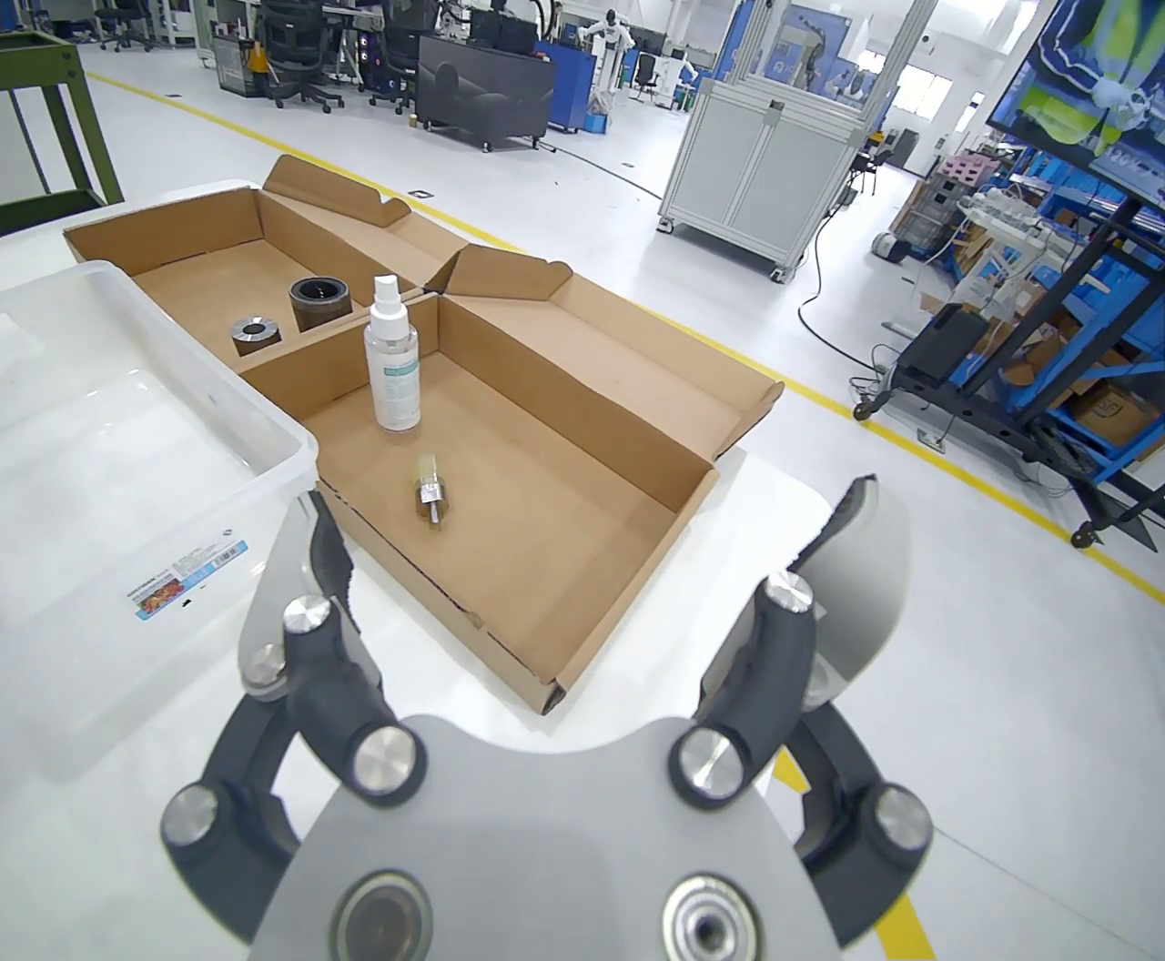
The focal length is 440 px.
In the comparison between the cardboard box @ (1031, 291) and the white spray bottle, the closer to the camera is the white spray bottle.
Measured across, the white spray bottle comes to 39 mm.
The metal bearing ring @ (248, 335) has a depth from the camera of 368 mm.
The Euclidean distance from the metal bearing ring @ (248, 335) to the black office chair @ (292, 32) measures 4348 mm.
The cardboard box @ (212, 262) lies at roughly 509 mm from the camera.
